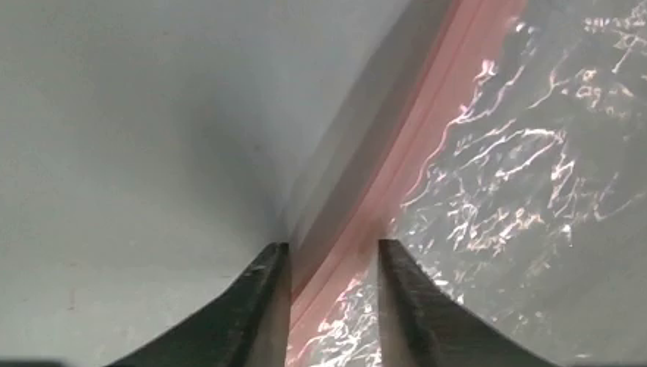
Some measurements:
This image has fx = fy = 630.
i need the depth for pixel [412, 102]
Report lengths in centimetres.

13.8

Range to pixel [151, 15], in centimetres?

12.0

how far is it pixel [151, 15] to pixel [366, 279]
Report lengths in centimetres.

7.7

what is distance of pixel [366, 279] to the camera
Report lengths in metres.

0.153

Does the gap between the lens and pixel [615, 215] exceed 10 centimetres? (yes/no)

Yes

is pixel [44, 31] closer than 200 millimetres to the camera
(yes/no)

Yes

